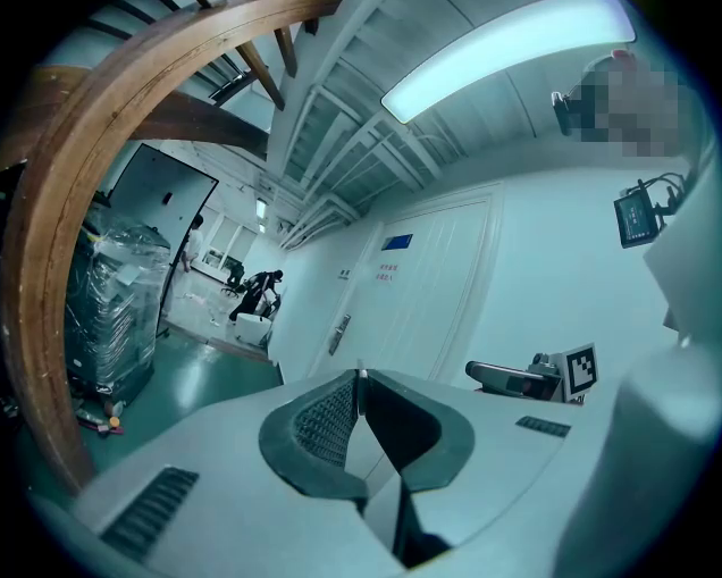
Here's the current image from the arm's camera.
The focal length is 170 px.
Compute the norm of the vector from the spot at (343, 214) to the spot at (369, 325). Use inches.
60.4

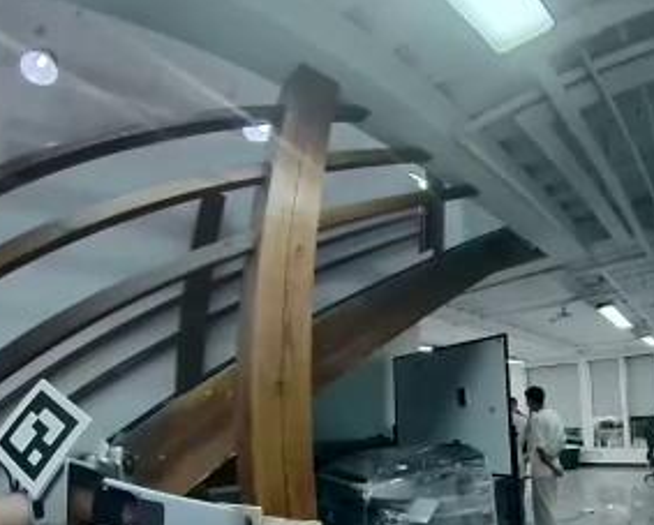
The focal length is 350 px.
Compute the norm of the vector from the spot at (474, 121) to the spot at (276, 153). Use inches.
30.3

